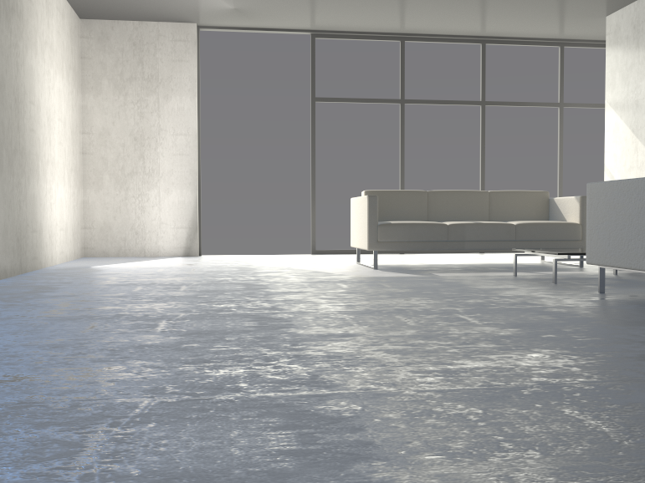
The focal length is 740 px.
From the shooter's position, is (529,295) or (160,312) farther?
(529,295)

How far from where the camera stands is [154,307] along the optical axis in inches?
134

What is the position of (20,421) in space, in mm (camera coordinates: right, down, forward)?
(-598, 357, 1477)

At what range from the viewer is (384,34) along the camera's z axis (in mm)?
8356

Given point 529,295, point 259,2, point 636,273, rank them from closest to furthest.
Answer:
point 529,295, point 636,273, point 259,2

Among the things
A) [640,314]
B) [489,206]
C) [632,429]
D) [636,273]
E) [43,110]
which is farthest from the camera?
[489,206]

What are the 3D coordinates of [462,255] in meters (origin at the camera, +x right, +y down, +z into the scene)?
(1.54, 0.15, 8.16)

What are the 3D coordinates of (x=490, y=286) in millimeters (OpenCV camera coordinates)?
(1001, 267, 4400)

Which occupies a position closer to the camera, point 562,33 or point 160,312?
point 160,312

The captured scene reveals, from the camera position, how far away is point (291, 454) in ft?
4.14

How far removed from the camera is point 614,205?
3.69m

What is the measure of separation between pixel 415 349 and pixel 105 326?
3.99 ft

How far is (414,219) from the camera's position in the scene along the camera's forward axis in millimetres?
6517

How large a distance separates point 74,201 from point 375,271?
3.41 m

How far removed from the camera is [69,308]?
3345 millimetres

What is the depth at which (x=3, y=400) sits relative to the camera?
1648mm

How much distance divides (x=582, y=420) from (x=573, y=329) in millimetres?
1266

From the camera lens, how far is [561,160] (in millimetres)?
8731

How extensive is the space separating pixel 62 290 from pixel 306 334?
2.17 meters

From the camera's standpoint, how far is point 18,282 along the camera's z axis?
4.73 meters

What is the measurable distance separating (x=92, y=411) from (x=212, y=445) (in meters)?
0.37

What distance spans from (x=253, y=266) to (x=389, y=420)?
15.8 feet

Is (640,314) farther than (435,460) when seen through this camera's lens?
Yes
